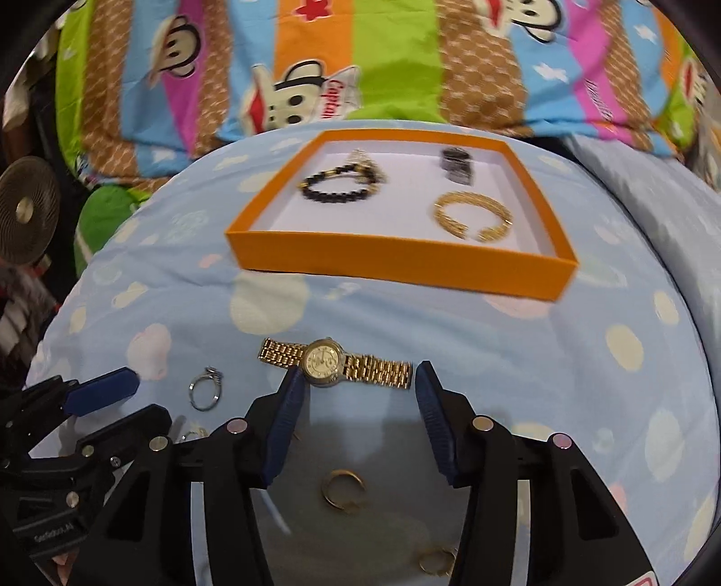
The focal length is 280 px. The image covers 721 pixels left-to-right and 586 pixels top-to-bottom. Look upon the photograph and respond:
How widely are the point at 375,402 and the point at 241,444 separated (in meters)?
0.064

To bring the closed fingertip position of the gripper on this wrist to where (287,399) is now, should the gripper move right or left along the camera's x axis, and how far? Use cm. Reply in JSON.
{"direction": "left", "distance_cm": 2.8}

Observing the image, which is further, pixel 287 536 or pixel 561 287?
pixel 561 287

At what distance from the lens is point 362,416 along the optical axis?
11.4cm

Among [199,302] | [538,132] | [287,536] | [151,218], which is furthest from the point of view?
[538,132]

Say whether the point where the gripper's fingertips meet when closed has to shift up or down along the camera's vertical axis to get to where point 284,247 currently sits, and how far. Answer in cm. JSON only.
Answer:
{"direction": "up", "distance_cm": 6.8}

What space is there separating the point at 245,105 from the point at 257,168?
0.218 metres

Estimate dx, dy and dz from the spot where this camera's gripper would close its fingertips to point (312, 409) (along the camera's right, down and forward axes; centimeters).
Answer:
(-2.3, 1.1, -1.2)

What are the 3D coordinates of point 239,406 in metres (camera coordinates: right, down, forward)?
(-0.060, 0.050, 0.120)

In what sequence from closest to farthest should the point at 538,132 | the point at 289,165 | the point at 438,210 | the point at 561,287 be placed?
the point at 561,287 < the point at 438,210 < the point at 289,165 < the point at 538,132

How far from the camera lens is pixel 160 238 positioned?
22.8cm

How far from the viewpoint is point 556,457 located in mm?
56

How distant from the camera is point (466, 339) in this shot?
0.132 meters

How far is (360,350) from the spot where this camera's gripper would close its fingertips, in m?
0.015

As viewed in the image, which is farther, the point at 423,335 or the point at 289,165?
the point at 289,165

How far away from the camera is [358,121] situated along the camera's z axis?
352mm

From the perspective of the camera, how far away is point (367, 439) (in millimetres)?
107

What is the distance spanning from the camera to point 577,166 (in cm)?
27.9

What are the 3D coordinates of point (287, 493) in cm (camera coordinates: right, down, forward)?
(-3.1, 7.9, 9.4)

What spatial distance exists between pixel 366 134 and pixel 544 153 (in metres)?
0.259

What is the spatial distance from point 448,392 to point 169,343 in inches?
6.41

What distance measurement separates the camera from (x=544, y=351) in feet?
0.399

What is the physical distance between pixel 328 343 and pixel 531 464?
0.332 ft

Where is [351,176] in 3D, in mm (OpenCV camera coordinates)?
(-11, -122, 250)

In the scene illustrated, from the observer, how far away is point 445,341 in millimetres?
132

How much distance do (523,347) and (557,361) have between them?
0.022 metres

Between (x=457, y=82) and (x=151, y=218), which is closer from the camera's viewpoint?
(x=151, y=218)
